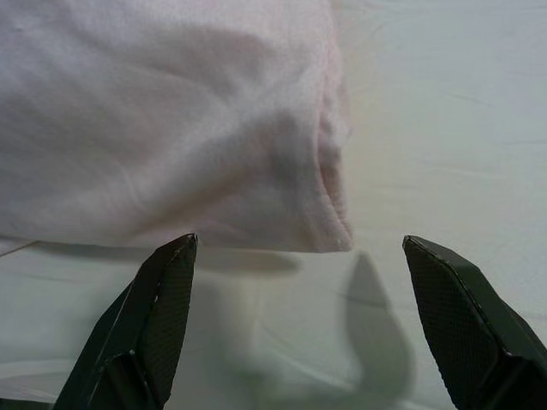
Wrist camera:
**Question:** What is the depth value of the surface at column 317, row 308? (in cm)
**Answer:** The camera is 13.9 cm from the surface at column 317, row 308.

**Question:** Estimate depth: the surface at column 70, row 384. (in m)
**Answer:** The camera is 0.063 m from the surface at column 70, row 384.

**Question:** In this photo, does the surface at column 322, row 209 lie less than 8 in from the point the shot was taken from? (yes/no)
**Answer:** yes

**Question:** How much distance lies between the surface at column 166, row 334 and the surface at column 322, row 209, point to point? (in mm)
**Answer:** They're about 51 mm apart.

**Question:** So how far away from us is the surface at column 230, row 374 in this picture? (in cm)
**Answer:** Approximately 13.7 cm.

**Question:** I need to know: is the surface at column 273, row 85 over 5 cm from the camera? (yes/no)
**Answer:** yes

